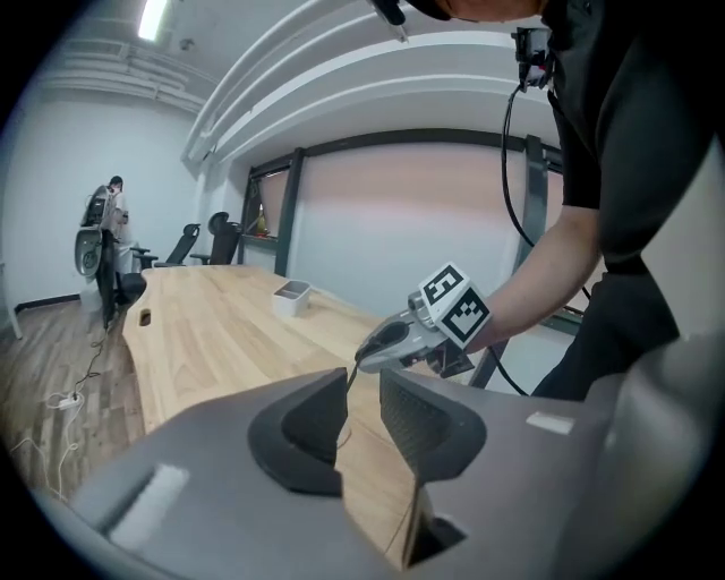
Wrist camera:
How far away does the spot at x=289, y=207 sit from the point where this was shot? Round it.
Roughly 1.4 m
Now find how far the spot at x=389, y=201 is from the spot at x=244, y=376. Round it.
Roughly 1.1 m
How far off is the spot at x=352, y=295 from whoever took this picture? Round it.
Roughly 1.2 m
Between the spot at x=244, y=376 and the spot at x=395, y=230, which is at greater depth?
The spot at x=395, y=230
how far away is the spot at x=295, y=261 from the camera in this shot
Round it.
Roughly 1.5 m
